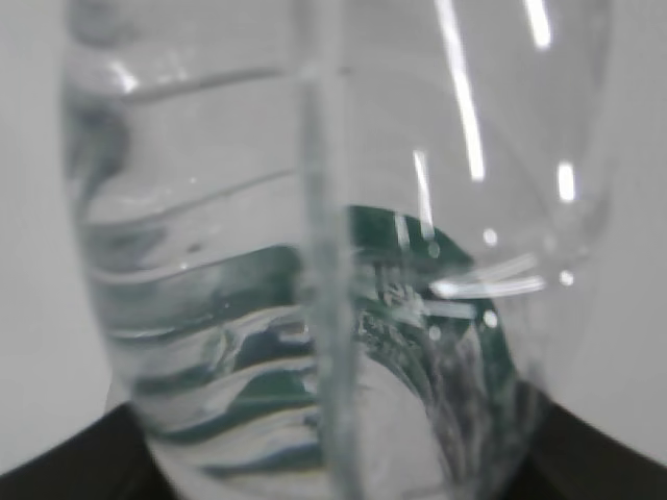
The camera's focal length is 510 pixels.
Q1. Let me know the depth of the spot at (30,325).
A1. 14 inches.

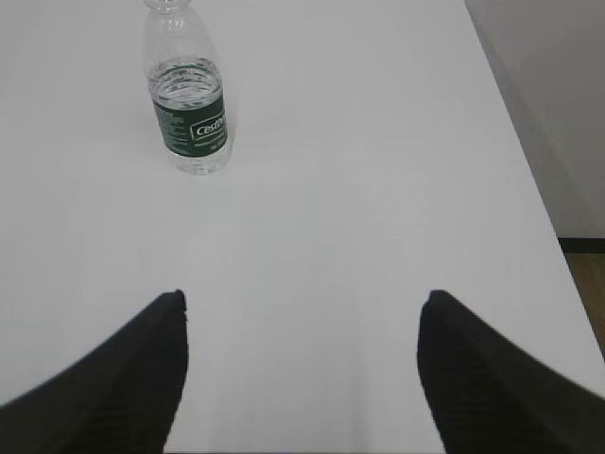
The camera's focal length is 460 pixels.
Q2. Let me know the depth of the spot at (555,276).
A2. 15 inches.

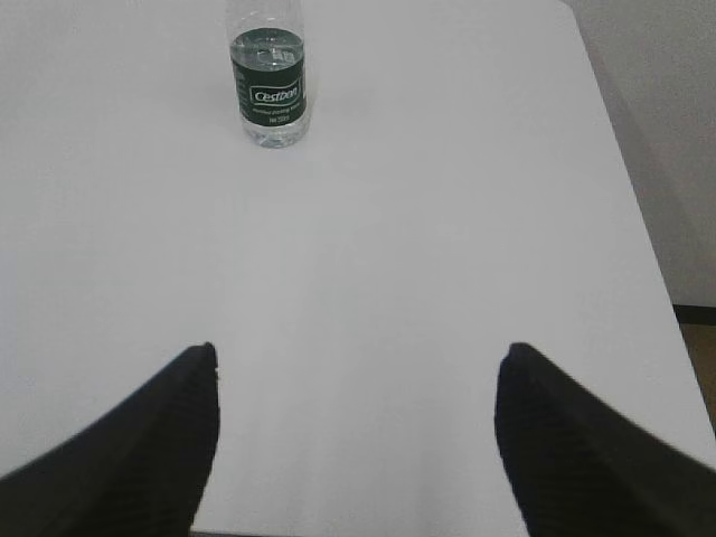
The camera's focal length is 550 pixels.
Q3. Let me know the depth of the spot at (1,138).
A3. 19 inches.

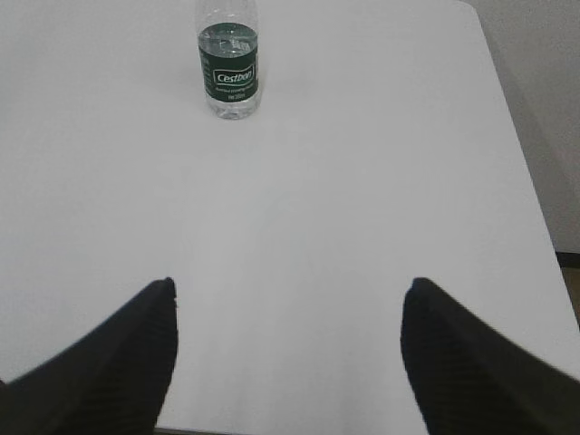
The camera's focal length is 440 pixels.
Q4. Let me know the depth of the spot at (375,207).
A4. 16 inches.

